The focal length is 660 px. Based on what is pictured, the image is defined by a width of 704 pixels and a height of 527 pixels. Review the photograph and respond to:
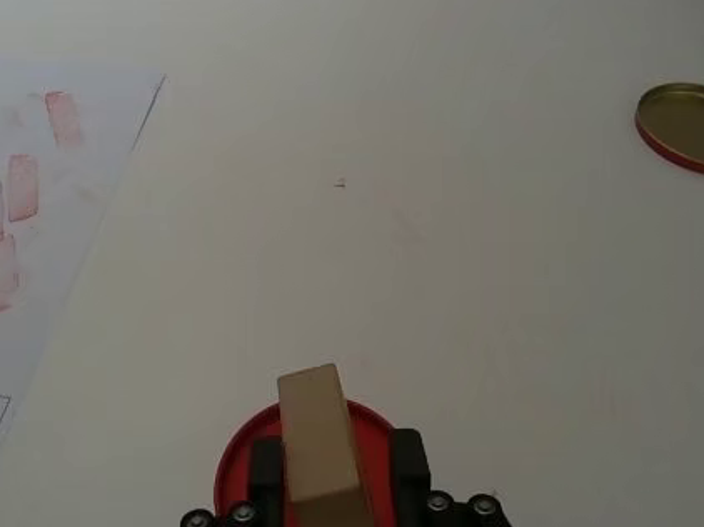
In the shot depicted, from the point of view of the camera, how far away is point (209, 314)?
0.256 meters

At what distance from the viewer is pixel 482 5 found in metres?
0.383

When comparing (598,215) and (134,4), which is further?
(134,4)

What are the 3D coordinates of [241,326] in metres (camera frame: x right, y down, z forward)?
(-0.043, 0.024, 0.254)

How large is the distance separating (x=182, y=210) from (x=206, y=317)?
2.20 inches

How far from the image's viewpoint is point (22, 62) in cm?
33.6

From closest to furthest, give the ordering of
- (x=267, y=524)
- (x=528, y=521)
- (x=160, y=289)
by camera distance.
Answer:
1. (x=267, y=524)
2. (x=528, y=521)
3. (x=160, y=289)

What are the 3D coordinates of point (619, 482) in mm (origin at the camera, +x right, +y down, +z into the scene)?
(90, 74, 221)

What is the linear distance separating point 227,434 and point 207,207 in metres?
0.106

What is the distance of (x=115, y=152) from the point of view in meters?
0.302

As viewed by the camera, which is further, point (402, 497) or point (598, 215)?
point (598, 215)

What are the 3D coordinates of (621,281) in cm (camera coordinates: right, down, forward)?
(11.1, 0.7, 27.5)

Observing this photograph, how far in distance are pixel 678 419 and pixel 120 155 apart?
0.256m

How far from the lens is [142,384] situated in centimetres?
23.7

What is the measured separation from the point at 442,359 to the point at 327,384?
87 millimetres

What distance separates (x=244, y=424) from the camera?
0.755ft

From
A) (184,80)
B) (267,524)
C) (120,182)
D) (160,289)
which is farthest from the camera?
(184,80)

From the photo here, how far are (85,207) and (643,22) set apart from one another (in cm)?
31.7

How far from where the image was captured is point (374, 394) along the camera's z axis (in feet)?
0.779

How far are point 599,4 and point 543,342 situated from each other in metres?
0.234

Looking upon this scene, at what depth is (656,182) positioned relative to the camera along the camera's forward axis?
310 mm

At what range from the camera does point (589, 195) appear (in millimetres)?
303

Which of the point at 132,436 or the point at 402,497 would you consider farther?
the point at 132,436
